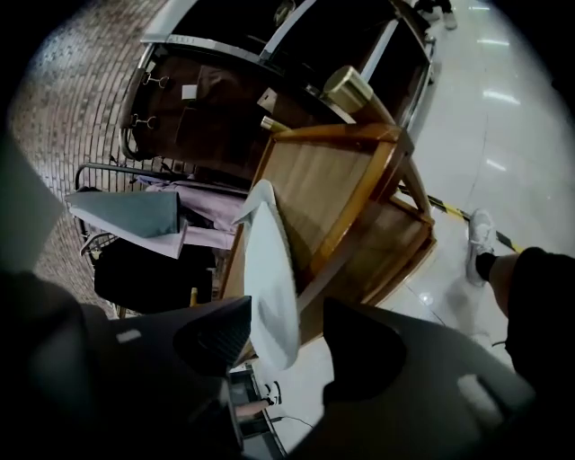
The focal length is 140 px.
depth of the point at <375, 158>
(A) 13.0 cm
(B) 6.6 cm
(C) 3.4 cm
B
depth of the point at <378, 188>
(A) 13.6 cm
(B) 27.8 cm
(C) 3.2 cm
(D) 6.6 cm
D
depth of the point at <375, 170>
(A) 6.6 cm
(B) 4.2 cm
A
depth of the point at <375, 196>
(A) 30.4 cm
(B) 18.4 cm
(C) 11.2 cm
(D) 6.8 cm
D
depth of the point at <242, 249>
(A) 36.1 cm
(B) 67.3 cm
A
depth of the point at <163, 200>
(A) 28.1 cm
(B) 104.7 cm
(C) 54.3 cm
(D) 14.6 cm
A
